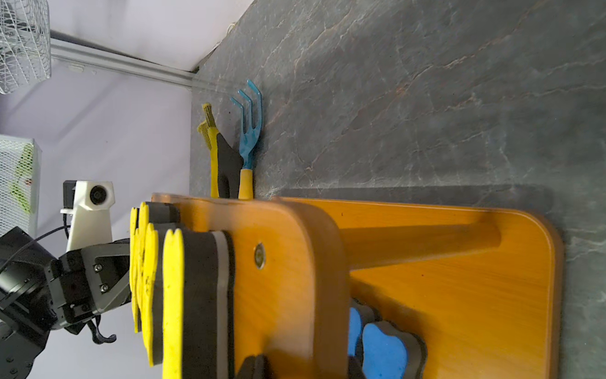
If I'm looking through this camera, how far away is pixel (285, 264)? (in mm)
83
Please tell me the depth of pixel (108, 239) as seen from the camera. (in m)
0.353
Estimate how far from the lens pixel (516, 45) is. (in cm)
17.7
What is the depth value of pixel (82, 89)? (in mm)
677
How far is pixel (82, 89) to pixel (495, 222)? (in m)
0.810
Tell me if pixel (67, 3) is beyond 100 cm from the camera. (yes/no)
No
